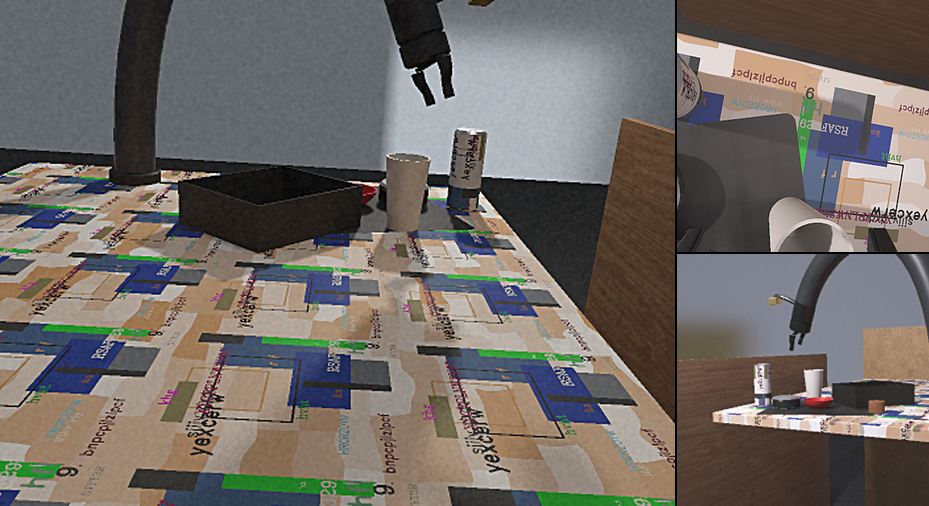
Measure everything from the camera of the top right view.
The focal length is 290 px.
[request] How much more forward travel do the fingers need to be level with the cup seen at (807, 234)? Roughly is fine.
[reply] About 0.14 m
